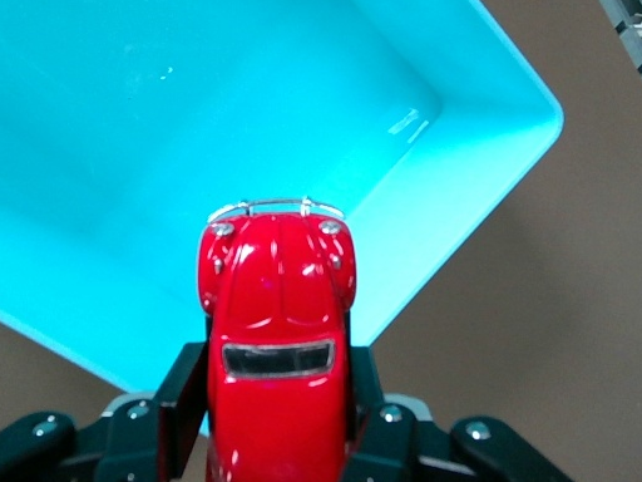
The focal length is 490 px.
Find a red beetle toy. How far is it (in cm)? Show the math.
Position in the image: (278, 333)
Edge pixels: (207, 352), (349, 352)
Apparent size = 349 - 207 = 142 px
True size ≈ 3.9 cm
Depth = focal length * true size / apparent size = 490 * 3.9 / 142 = 13.5 cm
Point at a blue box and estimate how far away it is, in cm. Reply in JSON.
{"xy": [158, 79], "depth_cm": 28.6}
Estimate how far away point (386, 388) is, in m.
0.390
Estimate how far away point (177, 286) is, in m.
0.320
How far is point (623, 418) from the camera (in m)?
0.474
